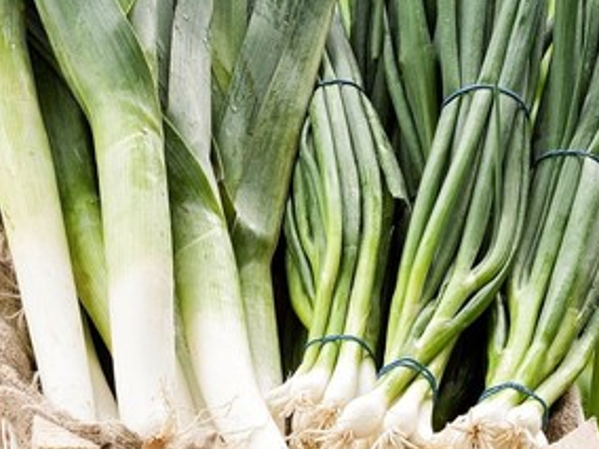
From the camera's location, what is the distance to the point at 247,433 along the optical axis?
4.91ft

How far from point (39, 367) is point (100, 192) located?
16 cm

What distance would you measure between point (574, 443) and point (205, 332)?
31 cm

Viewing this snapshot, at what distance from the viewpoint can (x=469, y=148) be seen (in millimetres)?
1673

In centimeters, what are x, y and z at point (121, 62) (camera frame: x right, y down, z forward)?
(-15, -14, 159)

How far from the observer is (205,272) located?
1579mm

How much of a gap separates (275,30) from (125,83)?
20cm

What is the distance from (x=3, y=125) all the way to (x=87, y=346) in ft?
0.66

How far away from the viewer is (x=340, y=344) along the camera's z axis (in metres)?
1.57

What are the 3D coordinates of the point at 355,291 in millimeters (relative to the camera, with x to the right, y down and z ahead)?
(47, 57, 1602)

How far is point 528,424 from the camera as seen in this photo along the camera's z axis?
150 centimetres

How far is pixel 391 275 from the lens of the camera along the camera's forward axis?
168 cm

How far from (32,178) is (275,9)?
293 mm

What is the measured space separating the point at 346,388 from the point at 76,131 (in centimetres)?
34

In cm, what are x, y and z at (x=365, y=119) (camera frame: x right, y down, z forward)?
(6, -10, 174)

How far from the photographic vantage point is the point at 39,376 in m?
1.58

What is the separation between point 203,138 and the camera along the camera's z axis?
1647mm

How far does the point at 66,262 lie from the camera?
160cm
